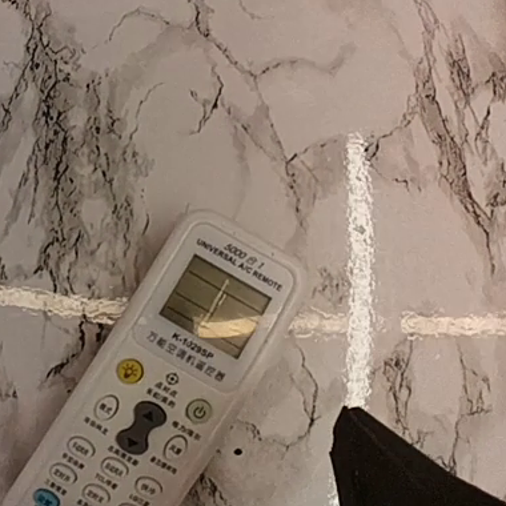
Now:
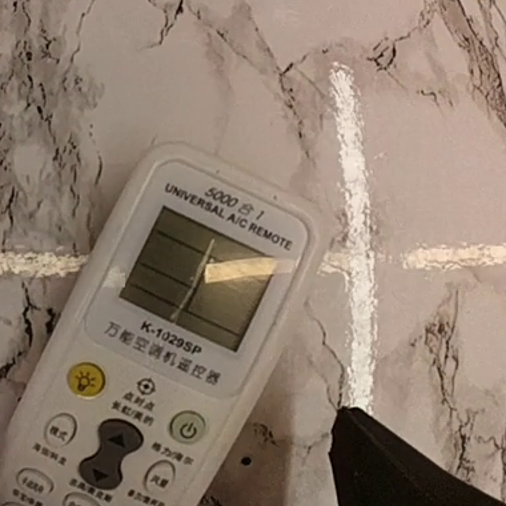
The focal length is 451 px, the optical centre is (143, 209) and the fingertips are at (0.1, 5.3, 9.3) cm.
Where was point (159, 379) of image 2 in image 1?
[182, 374]
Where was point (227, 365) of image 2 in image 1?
[230, 368]
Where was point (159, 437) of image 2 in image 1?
[178, 417]
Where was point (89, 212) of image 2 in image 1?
[137, 254]
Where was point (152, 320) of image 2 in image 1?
[180, 332]
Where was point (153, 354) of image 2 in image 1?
[179, 356]
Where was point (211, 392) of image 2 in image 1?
[217, 386]
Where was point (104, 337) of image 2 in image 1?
[146, 341]
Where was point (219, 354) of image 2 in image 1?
[225, 360]
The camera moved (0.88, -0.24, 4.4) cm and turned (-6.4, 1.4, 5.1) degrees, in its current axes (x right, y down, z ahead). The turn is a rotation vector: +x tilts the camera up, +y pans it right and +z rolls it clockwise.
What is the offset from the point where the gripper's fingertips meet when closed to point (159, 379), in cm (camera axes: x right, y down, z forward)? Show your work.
Same point in image 1: (182, 374)
Lens distortion: small
Corrected for the turn = (182, 374) rotated by (6.4, -1.4, -5.1) degrees = (182, 315)
Disparity in y = 315 - 379 = -64 px
Pixels from centre = 315 - 209 = 106 px
Depth = (focal length · move down - pixels from centre · move ahead) / disparity = (451 · (-0.24) - 106 · 4.4) / (-64) = (-108.24 - 466.4) / (-64) = -574.64 / (-64) = 9.0 cm
Right of the camera ≈ 0.3 cm
Down from the camera ≈ 3.6 cm
From the fingertips = (right, down, depth) - fingertips = (0.3, 3.6, 9.0) - (0.1, 5.3, 9.3) = (0.2, -1.7, -0.3) cm
Would the fingertips close on that exact spot? maybe
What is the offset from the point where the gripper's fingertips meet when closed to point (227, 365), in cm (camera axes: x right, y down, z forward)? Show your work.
Same point in image 1: (230, 368)
Lens distortion: large, but it has little effect on this depth
Corrected for the turn = (230, 368) rotated by (6.4, -1.4, -5.1) degrees = (227, 305)
Disparity in y = 305 - 365 = -60 px
Pixels from centre = 305 - 209 = 96 px
Depth = (focal length · move down - pixels from centre · move ahead) / disparity = (451 · (-0.24) - 96 · 4.4) / (-60) = (-108.24 - 422.4) / (-60) = -530.64 / (-60) = 8.8 cm
Right of the camera ≈ 1.7 cm
Down from the camera ≈ 3.2 cm
From the fingertips = (right, down, depth) - fingertips = (1.7, 3.2, 8.8) - (0.1, 5.3, 9.3) = (1.6, -2.1, -0.5) cm
Would the fingertips close on that exact spot? no
